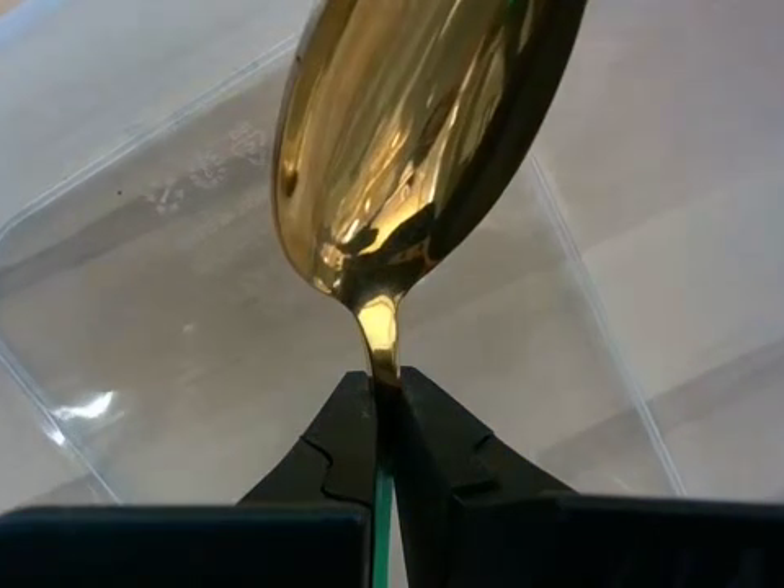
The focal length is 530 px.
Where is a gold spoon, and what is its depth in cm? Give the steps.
Location: (420, 92)
Opposite edges: (285, 104), (493, 202)
Apparent size = sqrt((493 - 285)**2 + (202 - 104)**2) = 230 px
Actual size ~ 4.1 cm
Distance = focal length * actual size / apparent size = 530 * 4.1 / 230 = 9.4 cm
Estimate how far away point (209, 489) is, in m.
0.12
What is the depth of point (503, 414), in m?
0.13
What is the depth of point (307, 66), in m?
0.09
